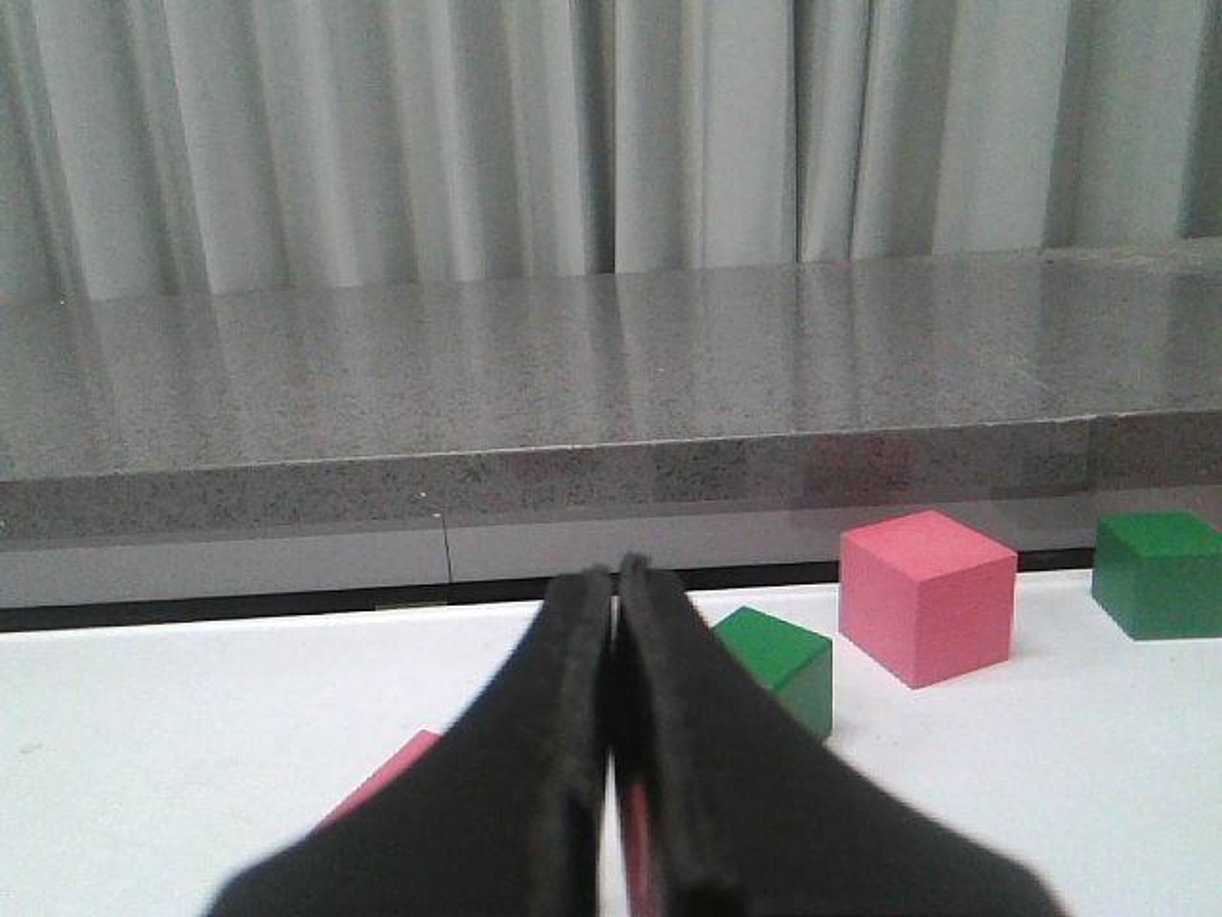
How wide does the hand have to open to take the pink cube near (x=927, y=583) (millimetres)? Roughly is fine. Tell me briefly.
Measured across, the pink cube near (x=927, y=583) comes to 82 mm.
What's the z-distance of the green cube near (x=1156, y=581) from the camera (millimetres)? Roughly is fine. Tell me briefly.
From the viewpoint of this photo, the green cube near (x=1156, y=581) is 472 mm away.
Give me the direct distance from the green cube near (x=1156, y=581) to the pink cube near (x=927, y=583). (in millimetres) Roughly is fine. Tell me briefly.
Going straight from the green cube near (x=1156, y=581) to the pink cube near (x=927, y=583) covers 130 mm.
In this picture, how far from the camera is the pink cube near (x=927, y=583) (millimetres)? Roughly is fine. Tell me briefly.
The camera is separated from the pink cube near (x=927, y=583) by 438 mm.
